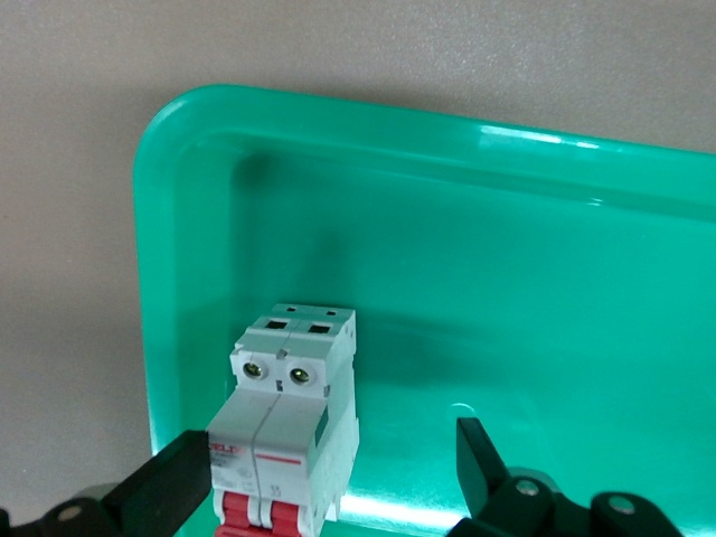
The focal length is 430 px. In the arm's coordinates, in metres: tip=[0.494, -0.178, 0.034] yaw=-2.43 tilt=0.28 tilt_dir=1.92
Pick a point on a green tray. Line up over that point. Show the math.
Green tray: pixel (536, 279)
Spot straight below the gripper: (332, 427)
Error right in the picture ≈ 0.079 m
Error up in the picture ≈ 0.048 m
Picture right, in the arm's axes = (cos(yaw), sin(yaw)) = (cos(-2.43), sin(-2.43)) = (-0.757, -0.653)
Picture up, in the arm's axes = (-sin(yaw), cos(yaw)) = (0.653, -0.757)
Move = error right · picture right + error up · picture up = 0.079 · (-0.757, -0.653) + 0.048 · (0.653, -0.757) = (-0.028, -0.088) m
Target = tip + move = (0.494, -0.178) + (-0.028, -0.088) = (0.466, -0.266) m
Distance to move = √((-0.028)² + (-0.088)²) = 0.092 m
Lined up before the move (within 0.02 m)? 0.092 ≥ 0.02, so no
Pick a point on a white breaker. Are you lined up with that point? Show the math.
White breaker: pixel (286, 435)
Spot straight below the gripper: (332, 427)
Error right in the picture ≈ -0.010 m
Error up in the picture ≈ 0.016 m
Picture right, in the arm's axes = (cos(yaw), sin(yaw)) = (cos(-2.43), sin(-2.43)) = (-0.757, -0.653)
Picture up, in the arm's axes = (-sin(yaw), cos(yaw)) = (0.653, -0.757)
Move = error right · picture right + error up · picture up = -0.010 · (-0.757, -0.653) + 0.016 · (0.653, -0.757) = (0.018, -0.006) m
Target = tip + move = (0.494, -0.178) + (0.018, -0.006) = (0.512, -0.184) m
Distance to move = √(0.018² + (-0.006)²) = 0.019 m
Lined up (within 0.02 m)? 0.019 < 0.02, so yes
